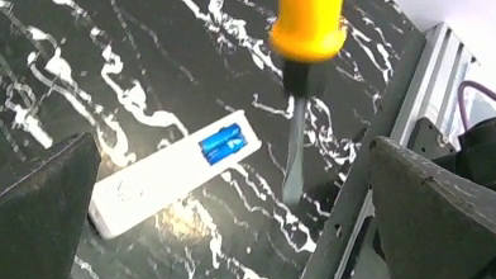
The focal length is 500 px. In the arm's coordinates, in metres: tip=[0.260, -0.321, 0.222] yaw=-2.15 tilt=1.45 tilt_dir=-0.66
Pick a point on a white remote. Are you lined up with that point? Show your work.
White remote: pixel (129, 195)
Spot straight below the gripper: (42, 269)
Error right in the picture ≈ 0.041 m
Error up in the picture ≈ 0.048 m
Picture right, in the arm's axes = (cos(yaw), sin(yaw)) = (cos(-2.15), sin(-2.15)) = (-0.547, -0.837)
Picture up, in the arm's axes = (-sin(yaw), cos(yaw)) = (0.837, -0.547)
Move = error right × picture right + error up × picture up = 0.041 × (-0.547, -0.837) + 0.048 × (0.837, -0.547) = (0.018, -0.061) m
New position = tip + move = (0.260, -0.321) + (0.018, -0.061) = (0.278, -0.382) m
Length of the move = √(0.018² + (-0.061)²) = 0.064 m
Lined up (within 0.02 m)? 0.064 ≥ 0.02, so no
